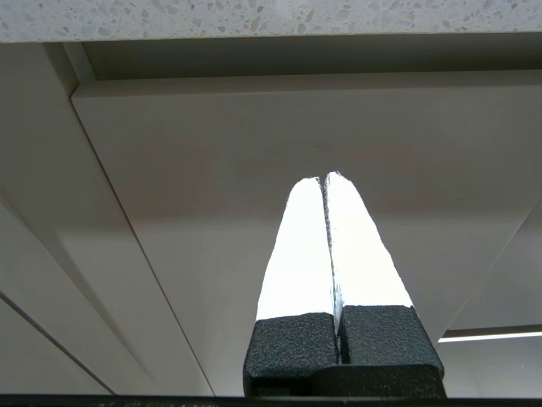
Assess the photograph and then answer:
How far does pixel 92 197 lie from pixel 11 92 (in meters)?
0.08

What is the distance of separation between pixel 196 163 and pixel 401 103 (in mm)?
118

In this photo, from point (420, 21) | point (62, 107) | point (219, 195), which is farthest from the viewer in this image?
point (219, 195)

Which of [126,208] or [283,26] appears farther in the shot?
[126,208]

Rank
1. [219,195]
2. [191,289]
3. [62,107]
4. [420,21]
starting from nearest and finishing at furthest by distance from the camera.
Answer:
1. [420,21]
2. [62,107]
3. [219,195]
4. [191,289]

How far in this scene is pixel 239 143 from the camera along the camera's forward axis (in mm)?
208

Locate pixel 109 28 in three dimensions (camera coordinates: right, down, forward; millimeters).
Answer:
(-64, -69, 149)

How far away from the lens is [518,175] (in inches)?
9.18

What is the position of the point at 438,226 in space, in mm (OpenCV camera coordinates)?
(128, 18, 275)

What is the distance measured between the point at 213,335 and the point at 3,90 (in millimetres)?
326

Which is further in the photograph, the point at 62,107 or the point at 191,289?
the point at 191,289

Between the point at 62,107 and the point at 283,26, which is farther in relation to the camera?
the point at 62,107

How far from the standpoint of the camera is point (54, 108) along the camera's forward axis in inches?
7.30

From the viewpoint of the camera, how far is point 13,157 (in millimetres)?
208

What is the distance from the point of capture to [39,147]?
0.20m

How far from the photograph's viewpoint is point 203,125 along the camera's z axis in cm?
19.6

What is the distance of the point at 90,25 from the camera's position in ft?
0.48

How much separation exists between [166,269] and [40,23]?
20.2cm

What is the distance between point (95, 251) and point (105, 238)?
0.057ft

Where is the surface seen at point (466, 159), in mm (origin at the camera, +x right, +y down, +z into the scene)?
(120, -27, 221)

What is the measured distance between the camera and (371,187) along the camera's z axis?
0.784 ft

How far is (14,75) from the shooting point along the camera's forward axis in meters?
0.17

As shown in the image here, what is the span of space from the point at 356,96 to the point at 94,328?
1.008ft
